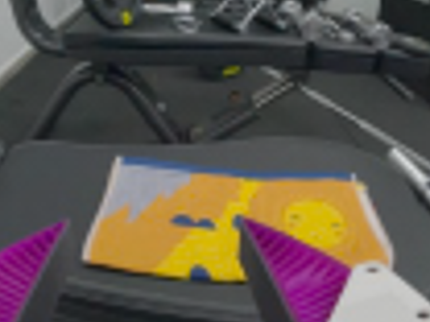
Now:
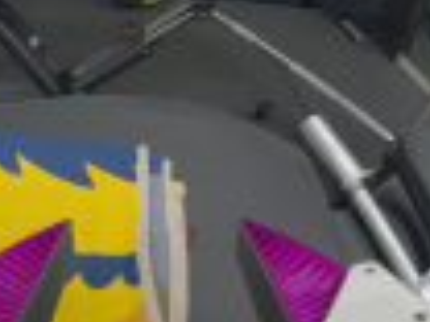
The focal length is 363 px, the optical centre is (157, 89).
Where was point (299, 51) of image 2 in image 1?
[360, 112]
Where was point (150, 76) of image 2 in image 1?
[240, 138]
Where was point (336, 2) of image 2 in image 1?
[398, 68]
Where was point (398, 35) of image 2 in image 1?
out of view
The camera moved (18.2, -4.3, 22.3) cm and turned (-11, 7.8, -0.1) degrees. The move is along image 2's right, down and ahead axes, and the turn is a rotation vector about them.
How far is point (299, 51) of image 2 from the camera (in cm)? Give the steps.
Same point in image 1: (360, 112)
Lens distortion: too large to triangulate
Depth ≈ 191.0 cm
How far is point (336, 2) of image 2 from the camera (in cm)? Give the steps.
Same point in image 1: (398, 68)
Lens distortion: too large to triangulate
Depth ≈ 77.3 cm
